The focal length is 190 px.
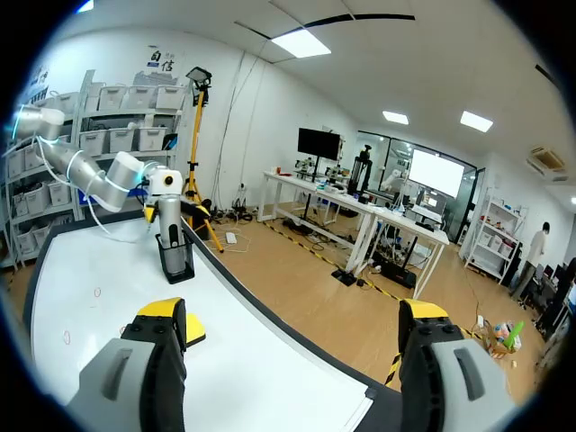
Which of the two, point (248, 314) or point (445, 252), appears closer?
point (248, 314)

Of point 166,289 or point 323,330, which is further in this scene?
point 323,330

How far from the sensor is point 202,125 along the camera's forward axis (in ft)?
6.962

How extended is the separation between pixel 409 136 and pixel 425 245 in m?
3.480

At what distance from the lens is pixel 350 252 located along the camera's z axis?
95.13 inches

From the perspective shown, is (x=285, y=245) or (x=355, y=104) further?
(x=355, y=104)

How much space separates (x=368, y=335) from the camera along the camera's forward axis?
1.163 m

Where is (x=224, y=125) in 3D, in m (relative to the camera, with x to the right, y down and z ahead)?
(-0.980, -1.367, 2.371)

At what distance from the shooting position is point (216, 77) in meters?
1.944

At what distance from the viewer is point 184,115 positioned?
184.6cm

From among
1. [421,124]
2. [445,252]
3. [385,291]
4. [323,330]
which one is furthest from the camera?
[421,124]

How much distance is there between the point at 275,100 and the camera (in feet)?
9.296

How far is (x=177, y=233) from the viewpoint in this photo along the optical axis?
0.348 metres

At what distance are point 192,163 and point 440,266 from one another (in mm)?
3827

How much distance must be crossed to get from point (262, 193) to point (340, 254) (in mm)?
1382

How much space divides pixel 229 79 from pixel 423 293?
12.559ft

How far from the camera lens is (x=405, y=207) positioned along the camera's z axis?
174.1 cm

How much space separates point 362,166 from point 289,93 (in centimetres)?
214.2

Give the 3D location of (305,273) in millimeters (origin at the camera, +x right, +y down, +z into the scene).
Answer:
(129, 522, 1826)

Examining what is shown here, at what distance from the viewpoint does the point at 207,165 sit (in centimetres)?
241.5

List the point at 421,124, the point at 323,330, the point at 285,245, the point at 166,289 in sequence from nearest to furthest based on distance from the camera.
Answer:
the point at 166,289 → the point at 323,330 → the point at 285,245 → the point at 421,124

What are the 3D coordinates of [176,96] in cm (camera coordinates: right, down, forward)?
(-110.4, -118.0, 127.3)

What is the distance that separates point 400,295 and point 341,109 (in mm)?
4617
